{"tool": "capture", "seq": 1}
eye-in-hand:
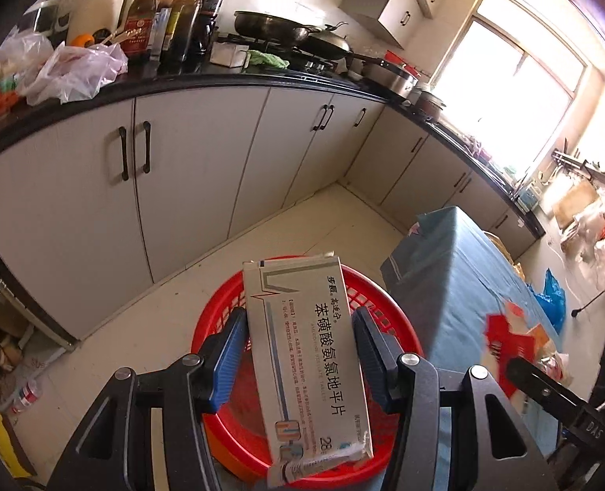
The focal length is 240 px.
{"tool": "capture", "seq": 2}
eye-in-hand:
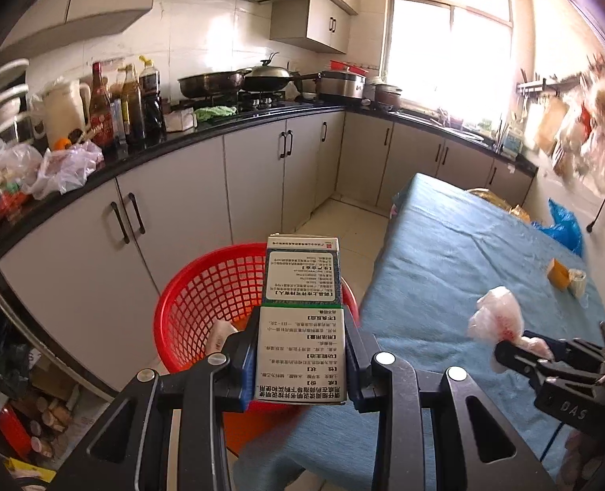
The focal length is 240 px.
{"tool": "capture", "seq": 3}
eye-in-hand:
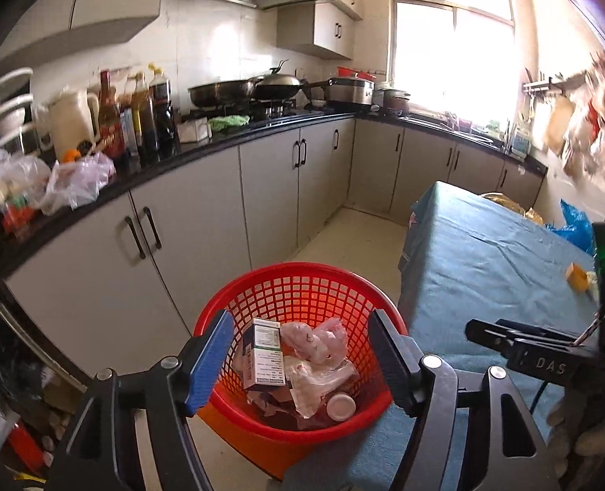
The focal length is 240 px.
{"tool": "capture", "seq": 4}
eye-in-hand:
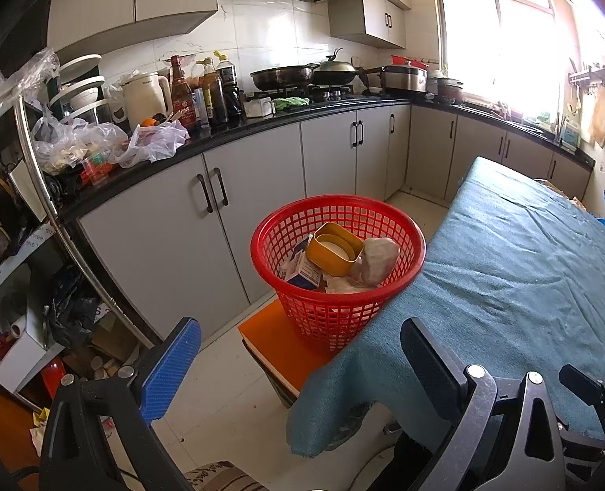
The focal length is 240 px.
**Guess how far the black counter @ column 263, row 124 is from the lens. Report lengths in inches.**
About 27.5in

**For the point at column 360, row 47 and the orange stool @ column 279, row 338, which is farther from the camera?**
The point at column 360, row 47

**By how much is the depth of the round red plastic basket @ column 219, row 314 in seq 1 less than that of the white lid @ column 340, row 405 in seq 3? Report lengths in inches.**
1.4in

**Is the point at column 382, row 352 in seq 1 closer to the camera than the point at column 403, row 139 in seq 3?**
Yes

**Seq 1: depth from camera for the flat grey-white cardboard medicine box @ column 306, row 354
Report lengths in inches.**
About 4.2in

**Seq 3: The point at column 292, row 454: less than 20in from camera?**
Yes

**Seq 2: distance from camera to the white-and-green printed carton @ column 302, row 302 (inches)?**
About 3.9in

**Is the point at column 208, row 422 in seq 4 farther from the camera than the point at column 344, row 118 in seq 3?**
No

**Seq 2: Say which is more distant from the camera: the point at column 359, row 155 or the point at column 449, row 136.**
The point at column 359, row 155

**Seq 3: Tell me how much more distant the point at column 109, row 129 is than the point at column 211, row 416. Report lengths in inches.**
About 6.4in

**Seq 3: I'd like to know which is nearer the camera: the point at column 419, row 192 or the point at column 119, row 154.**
The point at column 119, row 154

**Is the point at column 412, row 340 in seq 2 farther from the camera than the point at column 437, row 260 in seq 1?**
No

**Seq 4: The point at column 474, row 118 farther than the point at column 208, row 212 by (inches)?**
About 17.0in

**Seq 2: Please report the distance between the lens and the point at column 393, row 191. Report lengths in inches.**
About 65.0in

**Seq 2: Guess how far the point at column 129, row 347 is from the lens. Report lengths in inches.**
About 24.6in

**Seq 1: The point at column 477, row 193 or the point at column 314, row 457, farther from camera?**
The point at column 477, row 193

